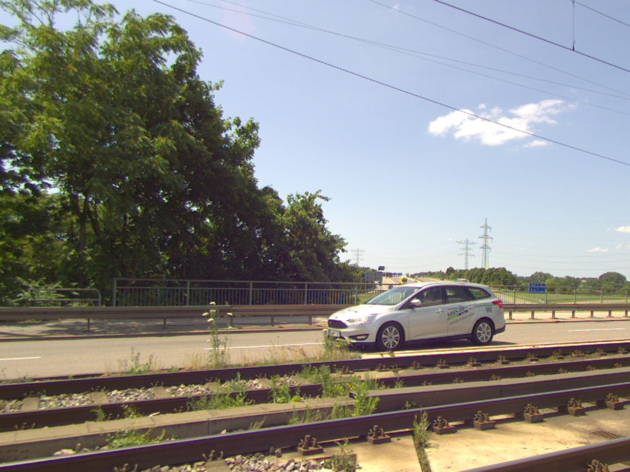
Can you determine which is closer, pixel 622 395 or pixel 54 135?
pixel 622 395

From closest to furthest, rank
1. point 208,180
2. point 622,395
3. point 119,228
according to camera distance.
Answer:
point 622,395 → point 119,228 → point 208,180

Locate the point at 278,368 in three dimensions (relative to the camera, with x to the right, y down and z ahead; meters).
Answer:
(-0.52, 1.84, 7.64)

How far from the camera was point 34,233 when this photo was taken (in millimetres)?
25109

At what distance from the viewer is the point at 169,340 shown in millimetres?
13193

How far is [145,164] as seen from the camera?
1766 cm

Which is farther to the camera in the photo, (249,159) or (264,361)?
(249,159)

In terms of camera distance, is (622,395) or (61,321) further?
(61,321)

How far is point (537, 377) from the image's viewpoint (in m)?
6.60

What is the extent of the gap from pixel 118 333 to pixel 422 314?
8.12 meters

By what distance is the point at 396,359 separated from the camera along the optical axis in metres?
8.46

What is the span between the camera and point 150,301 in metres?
18.9

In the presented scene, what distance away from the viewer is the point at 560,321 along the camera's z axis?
62.5 ft

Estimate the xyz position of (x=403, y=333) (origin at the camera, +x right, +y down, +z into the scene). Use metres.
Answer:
(1.90, 2.01, 11.21)

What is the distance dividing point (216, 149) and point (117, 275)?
6.07 meters

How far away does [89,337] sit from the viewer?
1380 centimetres

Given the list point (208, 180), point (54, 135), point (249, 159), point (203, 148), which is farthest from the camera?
point (249, 159)

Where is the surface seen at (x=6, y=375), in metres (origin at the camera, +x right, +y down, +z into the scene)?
(-4.42, 1.94, 7.90)

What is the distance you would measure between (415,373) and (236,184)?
51.6 feet

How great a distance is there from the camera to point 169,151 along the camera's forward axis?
19103 millimetres

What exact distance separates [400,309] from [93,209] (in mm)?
14773

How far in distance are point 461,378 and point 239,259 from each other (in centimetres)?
1816

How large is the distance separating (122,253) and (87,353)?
10.7m
